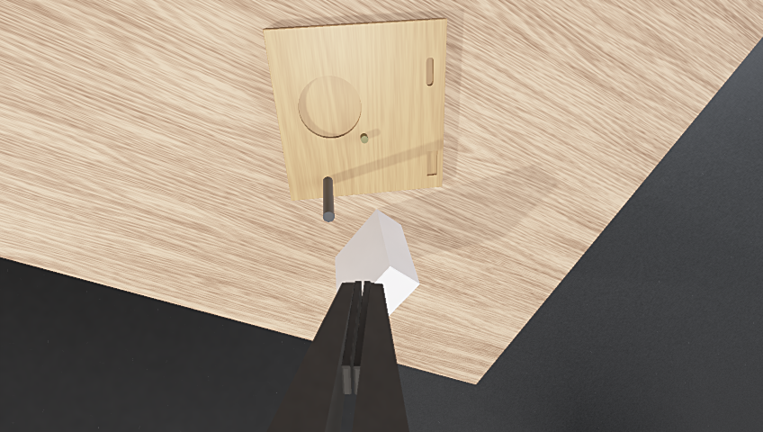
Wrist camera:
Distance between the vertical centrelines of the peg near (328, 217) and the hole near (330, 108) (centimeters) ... 6
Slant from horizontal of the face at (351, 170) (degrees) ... 0
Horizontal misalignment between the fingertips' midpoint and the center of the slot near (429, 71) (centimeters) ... 8
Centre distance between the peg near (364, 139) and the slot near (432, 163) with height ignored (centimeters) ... 7
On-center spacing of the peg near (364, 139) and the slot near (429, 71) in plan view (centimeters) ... 7
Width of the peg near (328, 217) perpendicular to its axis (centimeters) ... 1
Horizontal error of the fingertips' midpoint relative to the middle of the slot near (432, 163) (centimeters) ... 9
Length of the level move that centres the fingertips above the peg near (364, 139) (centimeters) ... 3
